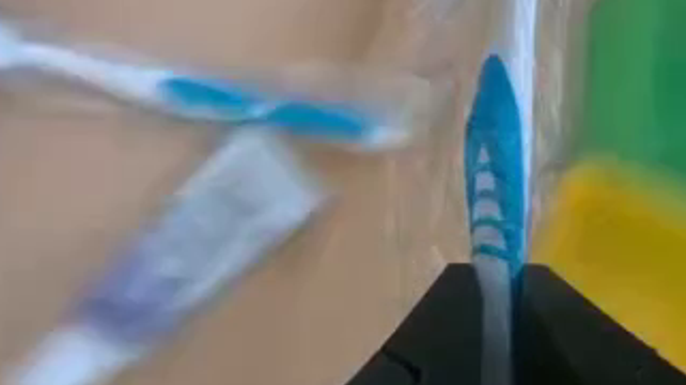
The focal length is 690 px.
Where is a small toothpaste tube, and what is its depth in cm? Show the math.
Pixel: (248, 199)
Edge pixels: (125, 251), (188, 315)
Size in the image = √((188 - 125)² + (315 - 251)²) = 90 px
Physical size ≈ 2.7 cm
Depth = focal length × physical size / size in the image = 690 × 2.7 / 90 = 20.7 cm
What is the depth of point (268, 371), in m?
0.218
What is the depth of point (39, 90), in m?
0.203
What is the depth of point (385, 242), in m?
0.246
